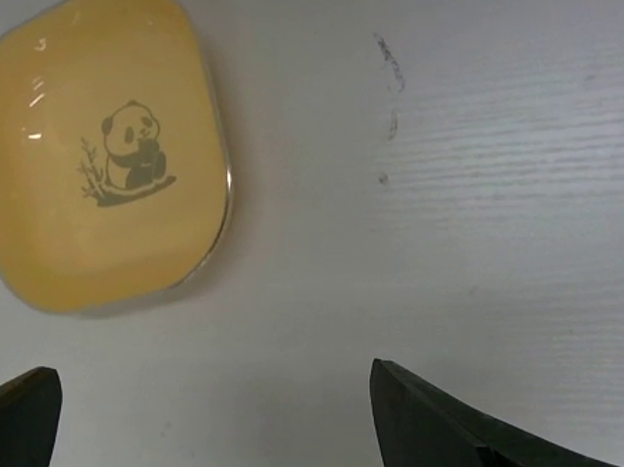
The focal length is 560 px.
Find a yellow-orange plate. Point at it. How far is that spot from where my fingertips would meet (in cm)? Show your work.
Where the fingertips would meet: at (214, 377), depth ≈ 14.9 cm
Yellow-orange plate: at (97, 151), depth ≈ 29.5 cm
Forward = object depth − fingertip depth = 29.5 − 14.9 = 14.6 cm
Right of the fingertips ≈ -6.7 cm
Down from the fingertips ≈ -10.0 cm
Distance = √(forward² + right² + down²) = √(14.6² + (-6.7)² + (-10.0)²) = 18.9 cm
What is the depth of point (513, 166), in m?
0.219
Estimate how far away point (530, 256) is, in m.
0.220
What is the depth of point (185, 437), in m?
0.293
